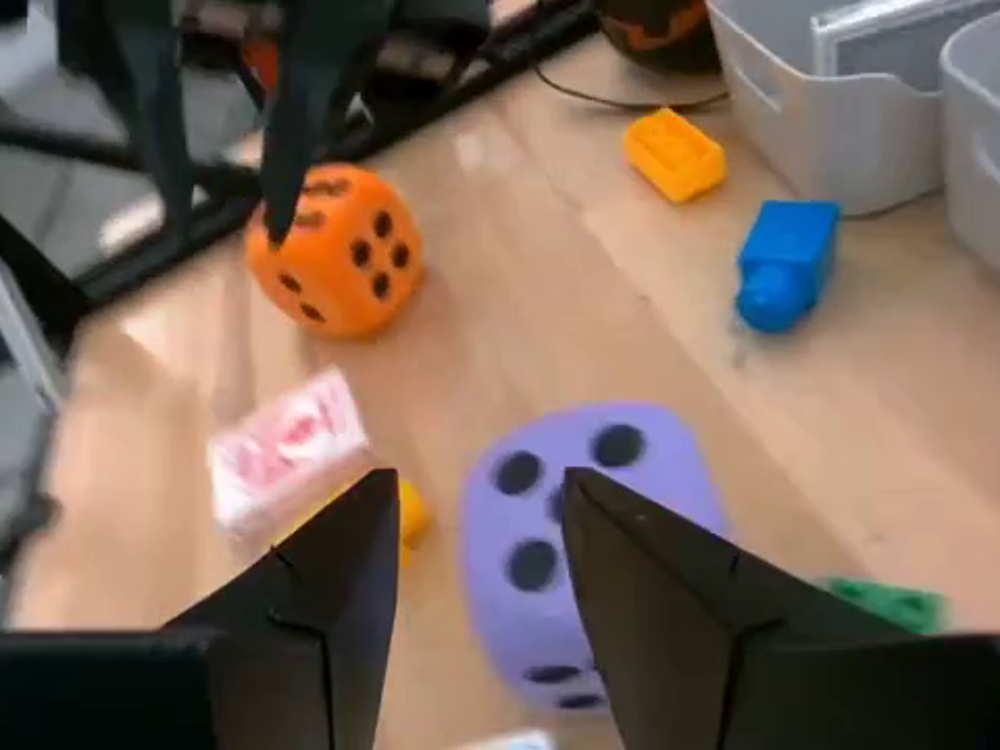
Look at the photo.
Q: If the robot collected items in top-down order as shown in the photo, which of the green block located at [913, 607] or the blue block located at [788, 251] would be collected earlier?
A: the blue block
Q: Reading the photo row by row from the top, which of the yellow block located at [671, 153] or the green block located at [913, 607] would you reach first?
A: the yellow block
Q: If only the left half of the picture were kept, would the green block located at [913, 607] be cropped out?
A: yes
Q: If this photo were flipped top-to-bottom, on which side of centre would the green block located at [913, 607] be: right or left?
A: right
